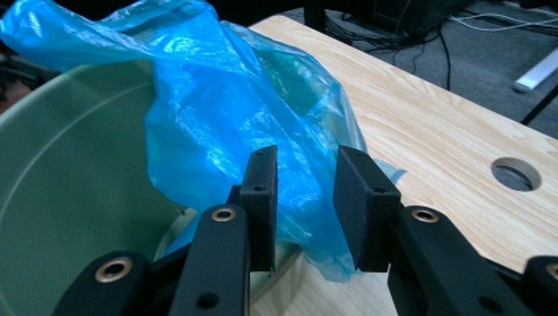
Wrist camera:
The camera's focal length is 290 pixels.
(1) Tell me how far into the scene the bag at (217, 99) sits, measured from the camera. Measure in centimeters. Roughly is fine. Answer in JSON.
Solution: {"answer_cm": 16}
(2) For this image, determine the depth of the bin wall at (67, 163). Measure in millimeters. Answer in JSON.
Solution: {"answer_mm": 220}
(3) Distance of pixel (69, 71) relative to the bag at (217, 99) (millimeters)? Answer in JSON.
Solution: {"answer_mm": 131}
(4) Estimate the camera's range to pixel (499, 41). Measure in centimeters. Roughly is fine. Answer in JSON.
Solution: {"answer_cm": 149}
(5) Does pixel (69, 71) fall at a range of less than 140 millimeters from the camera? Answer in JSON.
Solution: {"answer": false}
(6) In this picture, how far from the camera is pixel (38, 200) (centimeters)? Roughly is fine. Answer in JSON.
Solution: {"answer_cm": 20}
